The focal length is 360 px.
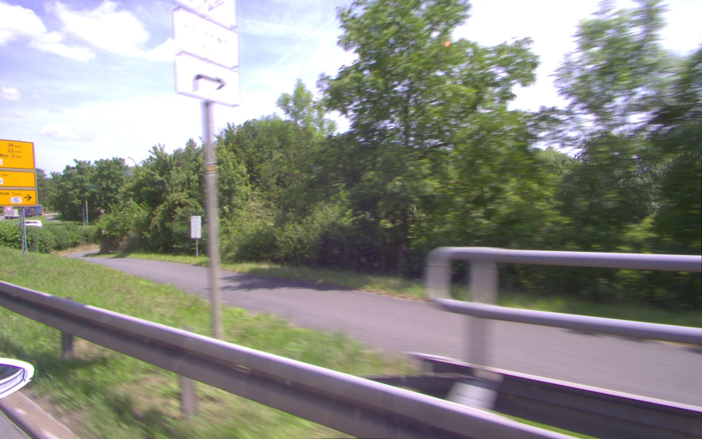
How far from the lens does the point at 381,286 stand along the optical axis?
7.22 metres

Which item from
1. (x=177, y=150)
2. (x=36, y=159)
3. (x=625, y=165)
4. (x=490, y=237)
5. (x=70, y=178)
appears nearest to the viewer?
(x=625, y=165)

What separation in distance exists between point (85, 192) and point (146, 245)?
63.0 metres

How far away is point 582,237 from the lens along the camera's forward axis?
5.66m

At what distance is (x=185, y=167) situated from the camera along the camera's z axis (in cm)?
2238

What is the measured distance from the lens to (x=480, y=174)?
7601 mm

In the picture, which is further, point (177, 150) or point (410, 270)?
point (177, 150)

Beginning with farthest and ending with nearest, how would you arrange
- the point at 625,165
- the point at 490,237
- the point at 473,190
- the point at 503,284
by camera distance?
1. the point at 473,190
2. the point at 490,237
3. the point at 503,284
4. the point at 625,165

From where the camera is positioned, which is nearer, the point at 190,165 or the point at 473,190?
the point at 473,190

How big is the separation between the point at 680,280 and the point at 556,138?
10.2 ft

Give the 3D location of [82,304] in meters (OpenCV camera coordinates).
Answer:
(-4.59, 1.29, 6.14)

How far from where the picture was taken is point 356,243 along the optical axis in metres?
8.76

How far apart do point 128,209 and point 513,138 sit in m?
27.8

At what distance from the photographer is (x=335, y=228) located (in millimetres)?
11624

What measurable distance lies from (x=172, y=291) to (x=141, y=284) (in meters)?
0.98

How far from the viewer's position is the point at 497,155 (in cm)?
660

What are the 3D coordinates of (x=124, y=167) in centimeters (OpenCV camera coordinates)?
(-4551, -1143, 7205)

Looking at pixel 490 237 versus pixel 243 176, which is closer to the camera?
pixel 490 237

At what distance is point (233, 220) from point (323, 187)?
33.3 feet

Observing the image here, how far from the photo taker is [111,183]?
69.3m

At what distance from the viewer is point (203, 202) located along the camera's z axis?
18793mm

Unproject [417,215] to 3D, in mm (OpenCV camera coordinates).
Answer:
(2105, -321, 11401)

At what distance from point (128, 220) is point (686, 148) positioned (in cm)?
2996
